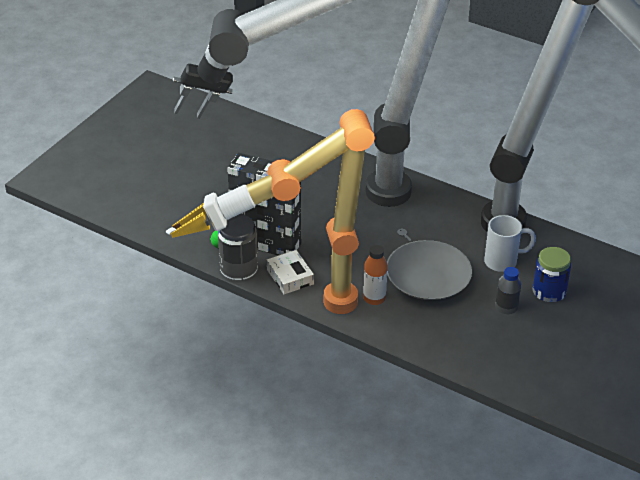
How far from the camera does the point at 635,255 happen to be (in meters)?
2.957

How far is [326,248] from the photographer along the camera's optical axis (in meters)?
2.967

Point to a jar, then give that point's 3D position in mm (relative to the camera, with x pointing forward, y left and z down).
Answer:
(552, 274), at (2785, -486, 72)

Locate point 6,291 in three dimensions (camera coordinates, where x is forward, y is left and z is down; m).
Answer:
(3.892, 0.915, 0.150)

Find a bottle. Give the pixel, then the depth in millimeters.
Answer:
(508,291), 2773 millimeters

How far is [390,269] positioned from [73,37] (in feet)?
7.906

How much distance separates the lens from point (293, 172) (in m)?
2.565

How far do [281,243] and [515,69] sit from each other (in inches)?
82.25

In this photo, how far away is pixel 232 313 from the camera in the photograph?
383.2 centimetres

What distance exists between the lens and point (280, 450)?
346.0 centimetres

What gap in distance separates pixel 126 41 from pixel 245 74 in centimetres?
48.8

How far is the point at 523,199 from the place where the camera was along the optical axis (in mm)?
4220

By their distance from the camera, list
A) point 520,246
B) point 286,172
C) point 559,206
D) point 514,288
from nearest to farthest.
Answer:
1. point 286,172
2. point 514,288
3. point 520,246
4. point 559,206

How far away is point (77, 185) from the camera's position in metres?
3.124

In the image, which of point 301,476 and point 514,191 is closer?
point 514,191

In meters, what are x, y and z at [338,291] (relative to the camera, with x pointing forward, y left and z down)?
(2.787, -0.039, 0.108)

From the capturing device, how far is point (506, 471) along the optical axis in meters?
3.414

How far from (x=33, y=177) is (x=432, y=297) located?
1001 millimetres

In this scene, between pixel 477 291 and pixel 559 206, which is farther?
pixel 559 206
